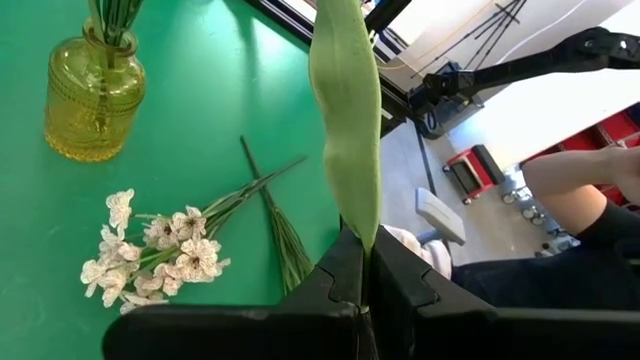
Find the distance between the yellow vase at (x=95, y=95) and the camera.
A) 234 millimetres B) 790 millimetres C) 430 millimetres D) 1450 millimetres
A
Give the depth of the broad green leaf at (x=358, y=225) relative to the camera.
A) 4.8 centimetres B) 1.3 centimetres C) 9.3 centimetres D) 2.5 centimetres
C
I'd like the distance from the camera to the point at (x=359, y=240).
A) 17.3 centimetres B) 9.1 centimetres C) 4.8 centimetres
B
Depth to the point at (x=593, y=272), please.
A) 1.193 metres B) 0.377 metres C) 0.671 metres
C
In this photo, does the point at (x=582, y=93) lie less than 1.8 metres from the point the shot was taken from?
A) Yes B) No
B
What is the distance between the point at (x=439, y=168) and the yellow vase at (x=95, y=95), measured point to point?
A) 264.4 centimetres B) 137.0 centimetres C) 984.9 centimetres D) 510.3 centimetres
A
